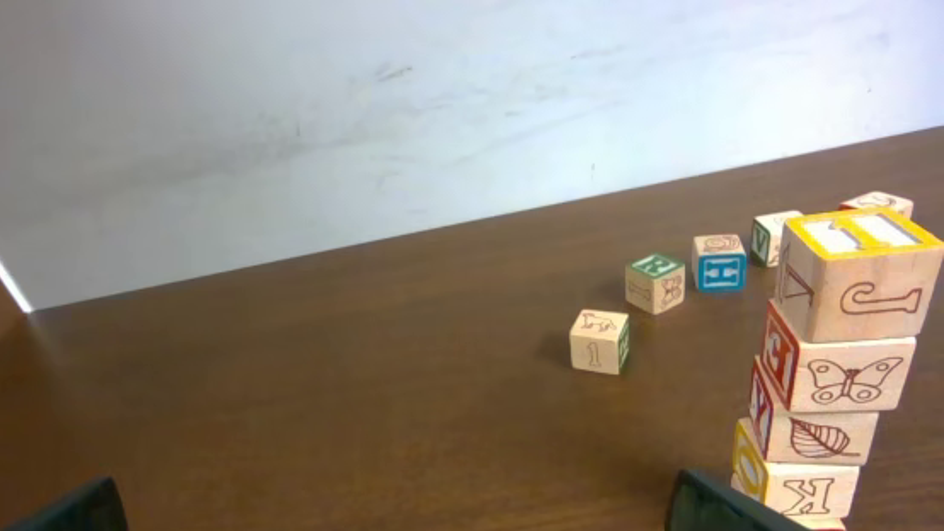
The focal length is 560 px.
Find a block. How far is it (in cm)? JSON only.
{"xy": [859, 266], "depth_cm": 15.6}
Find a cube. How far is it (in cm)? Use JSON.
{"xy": [658, 271], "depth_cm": 39.1}
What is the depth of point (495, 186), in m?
0.598
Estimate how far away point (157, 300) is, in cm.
63.7
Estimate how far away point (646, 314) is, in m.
0.403
